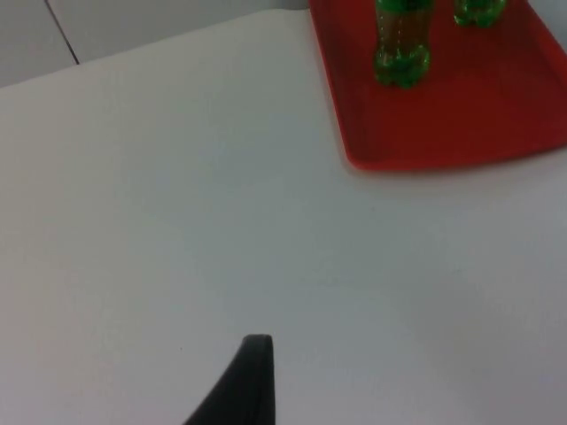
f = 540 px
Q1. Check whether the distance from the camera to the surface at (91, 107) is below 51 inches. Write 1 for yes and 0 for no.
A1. 1

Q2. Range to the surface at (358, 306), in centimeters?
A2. Roughly 45.1 centimeters from the viewpoint.

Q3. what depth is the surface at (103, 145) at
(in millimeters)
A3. 618 millimeters or so.

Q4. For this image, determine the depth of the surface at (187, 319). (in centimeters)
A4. Somewhere near 46.4 centimeters.

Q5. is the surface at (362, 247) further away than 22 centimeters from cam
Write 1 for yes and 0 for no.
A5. 1

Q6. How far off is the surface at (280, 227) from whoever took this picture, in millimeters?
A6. Close to 512 millimeters.

